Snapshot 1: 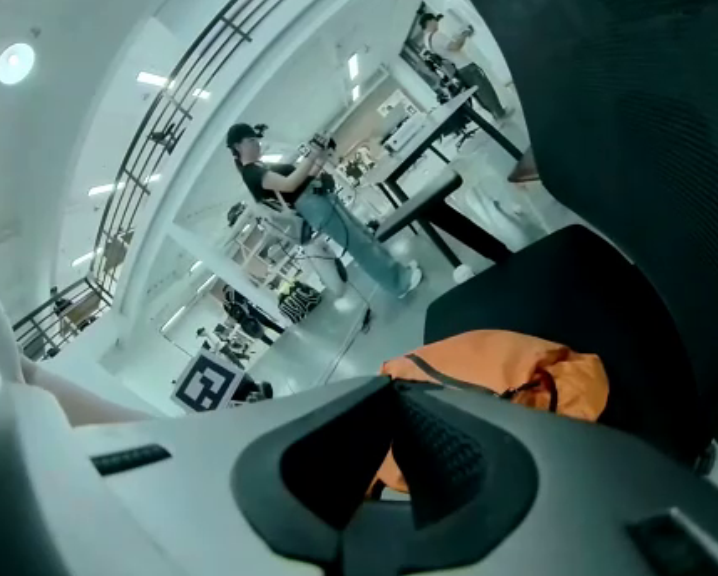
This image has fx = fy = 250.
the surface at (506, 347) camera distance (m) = 0.33
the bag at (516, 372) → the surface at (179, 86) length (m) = 4.30
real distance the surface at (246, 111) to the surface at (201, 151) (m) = 0.75
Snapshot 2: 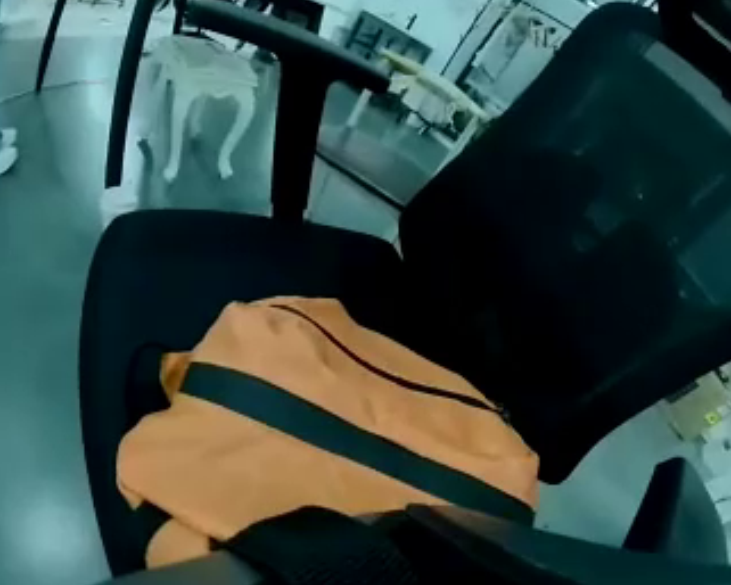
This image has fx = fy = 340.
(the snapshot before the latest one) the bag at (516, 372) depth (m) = 0.28
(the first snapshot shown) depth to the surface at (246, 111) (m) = 2.64
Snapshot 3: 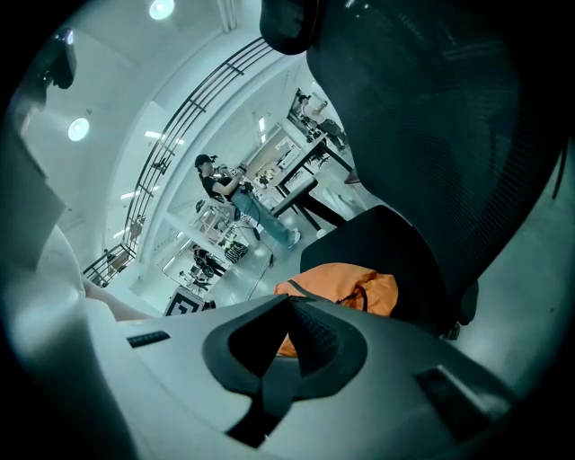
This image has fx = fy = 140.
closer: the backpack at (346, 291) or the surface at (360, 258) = backpack at (346, 291)
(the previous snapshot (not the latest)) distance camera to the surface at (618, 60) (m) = 0.35
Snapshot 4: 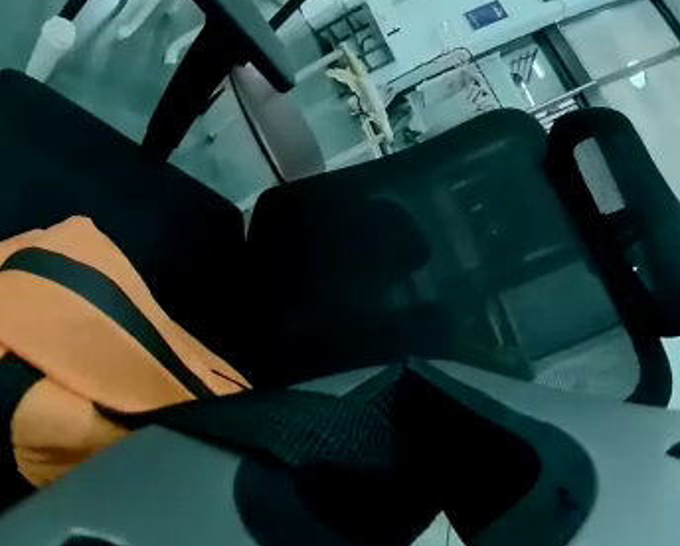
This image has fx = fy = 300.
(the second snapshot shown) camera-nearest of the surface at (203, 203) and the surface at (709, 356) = surface at (709, 356)
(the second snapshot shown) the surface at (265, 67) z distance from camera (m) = 2.63
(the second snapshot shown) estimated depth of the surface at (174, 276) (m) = 0.36
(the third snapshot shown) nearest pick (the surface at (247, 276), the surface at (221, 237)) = surface at (247, 276)
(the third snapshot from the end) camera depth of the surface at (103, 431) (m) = 0.24
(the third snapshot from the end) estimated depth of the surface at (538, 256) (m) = 0.41
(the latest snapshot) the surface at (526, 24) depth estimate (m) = 2.02
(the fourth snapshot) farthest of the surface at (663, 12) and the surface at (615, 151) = surface at (663, 12)
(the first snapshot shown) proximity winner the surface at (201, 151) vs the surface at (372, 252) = surface at (372, 252)
